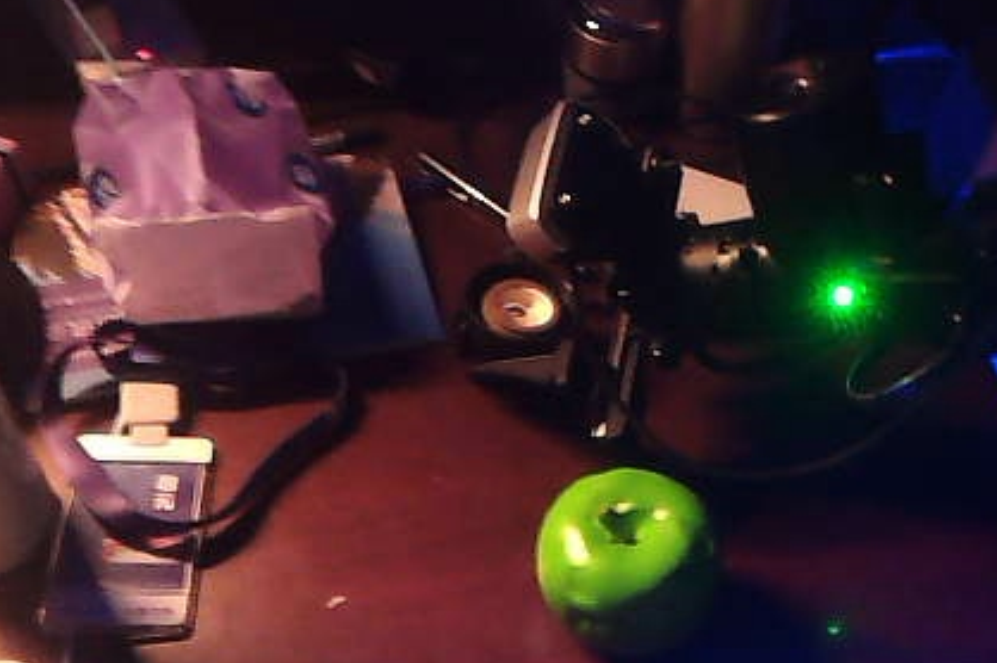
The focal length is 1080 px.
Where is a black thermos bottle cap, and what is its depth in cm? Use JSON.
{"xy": [521, 315], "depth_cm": 55.6}
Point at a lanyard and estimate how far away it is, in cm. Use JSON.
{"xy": [261, 504], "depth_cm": 52.2}
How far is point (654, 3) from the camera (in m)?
0.697
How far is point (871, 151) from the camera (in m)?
0.446
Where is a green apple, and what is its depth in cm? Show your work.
Position in the image: (628, 561)
Edges: (626, 468), (626, 654)
Size in the image = 654 − 468 = 186 px
Actual size ≈ 8.1 cm
Distance from the camera = focal length × actual size / size in the image = 1080 × 8.1 / 186 = 47.0 cm
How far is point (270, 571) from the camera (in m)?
0.501
